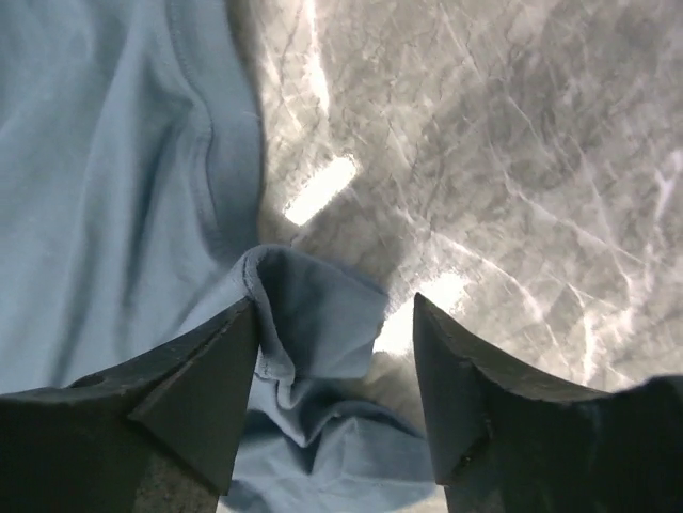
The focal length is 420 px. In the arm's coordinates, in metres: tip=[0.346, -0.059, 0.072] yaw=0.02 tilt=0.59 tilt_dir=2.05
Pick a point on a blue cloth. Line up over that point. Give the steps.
Blue cloth: at (131, 130)
Where the gripper would land: (376, 250)
Offset right in the image ≈ -0.122 m
Offset up in the image ≈ 0.054 m
Image right, in the arm's axes = (cos(yaw), sin(yaw)) = (cos(0.02), sin(0.02)) = (1.000, 0.020)
Image up, in the arm's axes = (-sin(yaw), cos(yaw)) = (-0.020, 1.000)
Move = offset right × image right + offset up × image up = -0.122 × (1.000, 0.020) + 0.054 × (-0.020, 1.000) = (-0.123, 0.052) m
New position = tip + move = (0.346, -0.059) + (-0.123, 0.052) = (0.223, -0.007) m
Length of the move = √((-0.123)² + 0.052²) = 0.134 m
Lined up to begin with (within 0.02 m)? 0.134 ≥ 0.02, so no
